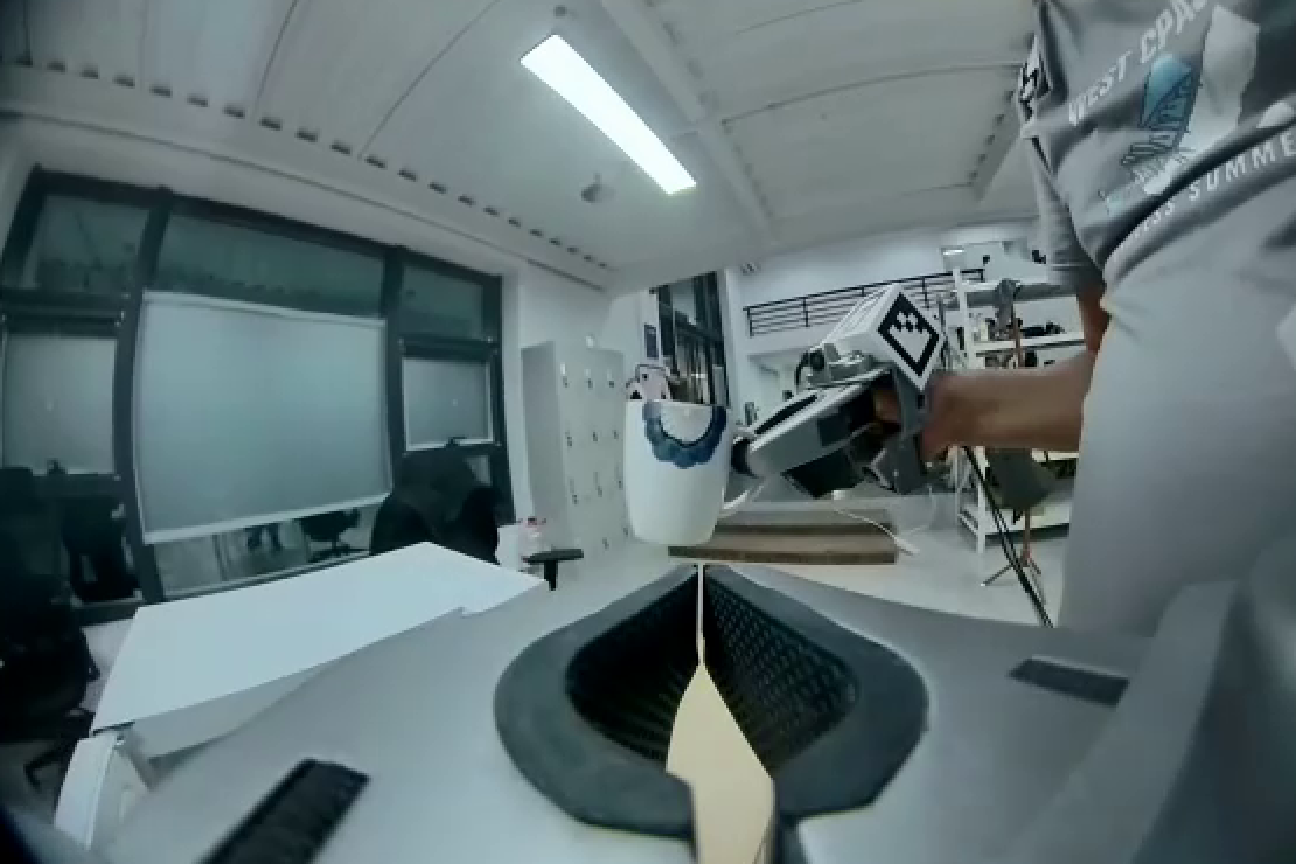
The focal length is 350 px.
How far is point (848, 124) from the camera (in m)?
1.874
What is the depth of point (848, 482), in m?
0.279
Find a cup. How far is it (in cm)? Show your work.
Position in the image: (678, 472)
Edge pixels: (625, 469), (727, 477)
Apparent size = √((727 - 625)² + (477 - 469)²) = 102 px
Real size ≈ 6.6 cm
Depth = focal length · real size / apparent size = 350 · 6.6 / 102 = 22.6 cm
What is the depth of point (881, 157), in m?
2.194
